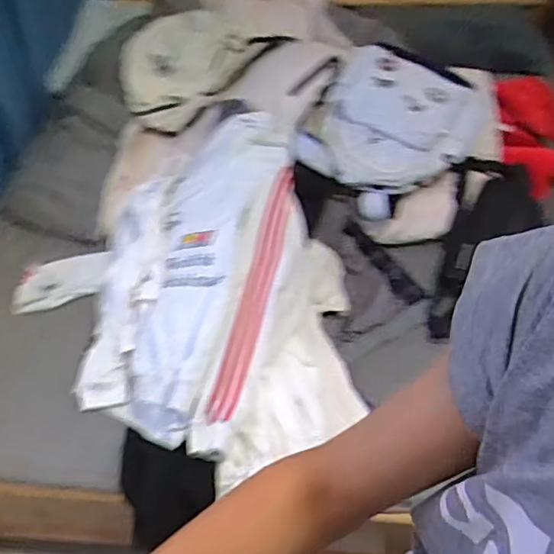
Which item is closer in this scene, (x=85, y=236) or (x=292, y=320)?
(x=292, y=320)

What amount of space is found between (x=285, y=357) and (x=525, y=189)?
2.600 ft

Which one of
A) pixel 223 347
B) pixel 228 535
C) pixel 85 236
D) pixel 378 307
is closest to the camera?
pixel 228 535

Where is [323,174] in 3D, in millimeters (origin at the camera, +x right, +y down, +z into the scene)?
(109, -243, 1325)

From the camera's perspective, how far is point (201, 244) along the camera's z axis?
1.17m

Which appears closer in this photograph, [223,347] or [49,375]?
[223,347]

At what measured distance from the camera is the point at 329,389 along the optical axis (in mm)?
1128

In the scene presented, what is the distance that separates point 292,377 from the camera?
3.614 feet

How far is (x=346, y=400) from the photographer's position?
1134 millimetres

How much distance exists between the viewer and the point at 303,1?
6.323 ft

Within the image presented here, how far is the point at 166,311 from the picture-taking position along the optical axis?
3.802ft

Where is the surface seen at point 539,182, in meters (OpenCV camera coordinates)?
(0.674, -0.242, 1.437)

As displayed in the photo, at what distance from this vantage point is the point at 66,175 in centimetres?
147.1

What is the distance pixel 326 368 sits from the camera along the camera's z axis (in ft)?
3.78

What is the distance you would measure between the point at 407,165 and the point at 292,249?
1.164 feet

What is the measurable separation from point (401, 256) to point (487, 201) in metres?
0.26

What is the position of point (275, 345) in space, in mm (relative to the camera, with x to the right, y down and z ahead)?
(-4, 136, 1112)

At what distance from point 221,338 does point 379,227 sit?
1.765 feet

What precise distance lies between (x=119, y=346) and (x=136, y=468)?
254 mm

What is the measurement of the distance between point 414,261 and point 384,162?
257 millimetres

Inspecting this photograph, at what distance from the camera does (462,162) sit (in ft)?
4.49

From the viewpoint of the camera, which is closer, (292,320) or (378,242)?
(292,320)

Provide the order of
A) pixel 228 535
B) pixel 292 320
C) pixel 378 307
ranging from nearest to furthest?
1. pixel 228 535
2. pixel 292 320
3. pixel 378 307
